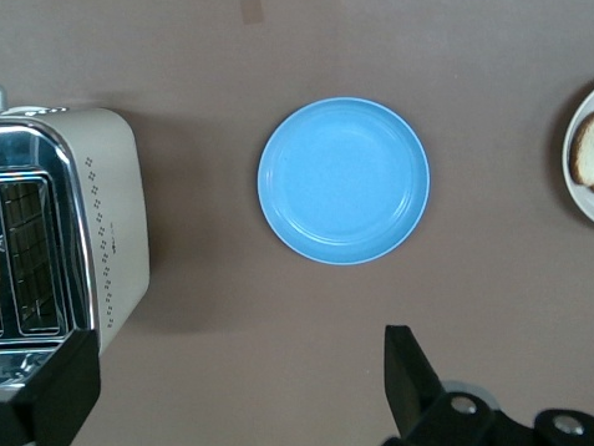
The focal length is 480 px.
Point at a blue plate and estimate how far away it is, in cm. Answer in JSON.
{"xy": [344, 167], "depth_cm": 57.3}
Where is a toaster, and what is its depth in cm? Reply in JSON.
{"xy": [54, 173], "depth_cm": 40.6}
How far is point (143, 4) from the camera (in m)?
0.561
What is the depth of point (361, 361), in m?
0.620
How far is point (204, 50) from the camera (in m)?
0.567
